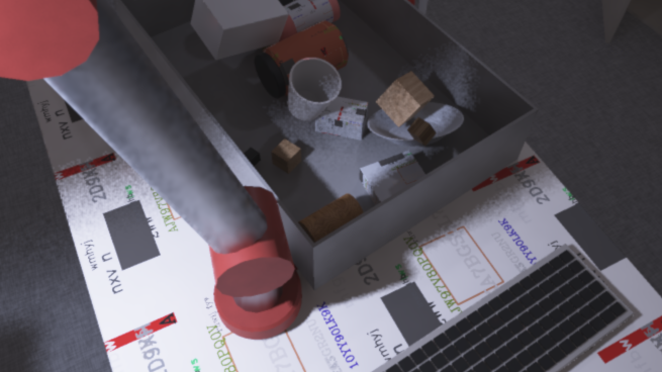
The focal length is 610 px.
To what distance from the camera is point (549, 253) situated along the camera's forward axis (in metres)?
0.883

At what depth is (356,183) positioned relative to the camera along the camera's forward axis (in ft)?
3.111

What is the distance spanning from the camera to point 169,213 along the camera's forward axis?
0.917 meters

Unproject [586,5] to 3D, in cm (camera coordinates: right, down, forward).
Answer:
(95.7, -67.5, 225.1)

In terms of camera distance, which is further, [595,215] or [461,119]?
[595,215]

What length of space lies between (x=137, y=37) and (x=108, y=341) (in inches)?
19.67

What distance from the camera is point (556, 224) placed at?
911mm

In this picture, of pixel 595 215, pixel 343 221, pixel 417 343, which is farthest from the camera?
pixel 595 215

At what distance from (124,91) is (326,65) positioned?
20.27 inches

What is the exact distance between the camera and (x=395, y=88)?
95.4 cm

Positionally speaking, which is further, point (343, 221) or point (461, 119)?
point (461, 119)

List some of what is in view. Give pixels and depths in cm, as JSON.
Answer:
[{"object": "box", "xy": [344, 118], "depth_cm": 97.1}, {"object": "plate", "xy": [430, 112], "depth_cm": 101.6}, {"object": "jar", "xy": [296, 49], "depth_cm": 98.9}, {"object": "block", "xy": [404, 98], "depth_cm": 95.2}]

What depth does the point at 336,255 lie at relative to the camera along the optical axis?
2.647 ft

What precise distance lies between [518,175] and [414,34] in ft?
0.985

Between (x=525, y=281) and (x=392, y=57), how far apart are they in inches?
19.07

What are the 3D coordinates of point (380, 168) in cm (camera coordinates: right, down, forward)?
(7.6, -2.7, 93.0)

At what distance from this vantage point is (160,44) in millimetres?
1123

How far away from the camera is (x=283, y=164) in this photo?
3.100 ft
